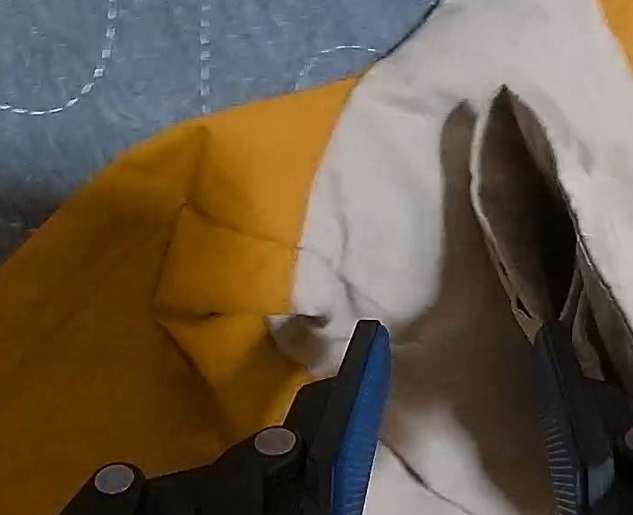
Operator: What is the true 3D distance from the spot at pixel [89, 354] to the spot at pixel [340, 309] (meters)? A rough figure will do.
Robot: Around 0.07 meters, point to point.
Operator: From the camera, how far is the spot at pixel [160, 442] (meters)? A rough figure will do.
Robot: Looks like 0.15 meters.
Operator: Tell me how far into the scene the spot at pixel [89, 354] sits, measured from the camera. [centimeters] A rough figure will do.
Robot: Approximately 14 centimeters.
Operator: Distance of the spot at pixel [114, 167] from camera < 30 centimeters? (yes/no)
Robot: yes
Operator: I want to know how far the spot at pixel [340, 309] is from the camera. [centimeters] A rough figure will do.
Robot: Roughly 16 centimeters.
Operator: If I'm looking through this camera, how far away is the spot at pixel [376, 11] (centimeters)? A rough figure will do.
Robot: 19 centimeters from the camera.
